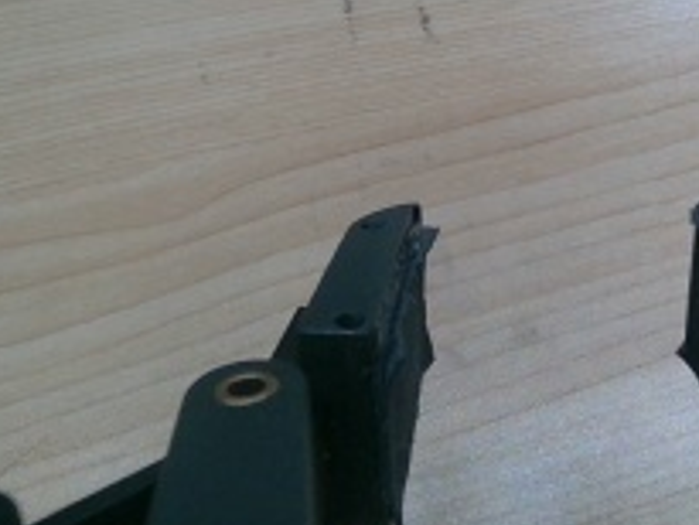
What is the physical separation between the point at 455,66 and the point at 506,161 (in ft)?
0.117

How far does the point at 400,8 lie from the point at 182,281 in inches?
3.98

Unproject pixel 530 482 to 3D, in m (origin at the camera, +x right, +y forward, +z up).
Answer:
(0.035, 0.141, -0.043)

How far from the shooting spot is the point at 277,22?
0.218m

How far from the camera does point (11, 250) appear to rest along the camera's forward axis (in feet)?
0.623

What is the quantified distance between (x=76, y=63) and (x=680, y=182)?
6.61 inches

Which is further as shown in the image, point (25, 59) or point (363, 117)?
point (25, 59)

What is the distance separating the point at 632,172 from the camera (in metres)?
0.173

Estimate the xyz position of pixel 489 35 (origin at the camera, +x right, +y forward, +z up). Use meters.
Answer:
(0.040, 0.204, 0.064)

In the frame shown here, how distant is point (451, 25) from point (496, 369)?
0.105 metres

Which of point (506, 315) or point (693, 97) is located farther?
point (693, 97)

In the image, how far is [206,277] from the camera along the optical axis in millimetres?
178

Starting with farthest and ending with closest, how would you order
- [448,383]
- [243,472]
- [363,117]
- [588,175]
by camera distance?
[363,117] → [588,175] → [448,383] → [243,472]

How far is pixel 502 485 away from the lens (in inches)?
5.59

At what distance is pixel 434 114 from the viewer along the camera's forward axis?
0.192 metres

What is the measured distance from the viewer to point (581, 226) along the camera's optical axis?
0.168 m

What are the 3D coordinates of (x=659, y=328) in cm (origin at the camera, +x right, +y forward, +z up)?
(6.7, 15.2, -1.5)

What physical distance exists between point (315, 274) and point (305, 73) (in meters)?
0.064

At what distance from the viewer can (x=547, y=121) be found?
0.185 meters

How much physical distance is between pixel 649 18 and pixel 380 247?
0.150m

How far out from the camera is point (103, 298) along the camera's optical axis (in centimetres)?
17.9

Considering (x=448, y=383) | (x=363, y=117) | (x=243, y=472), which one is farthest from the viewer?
(x=363, y=117)
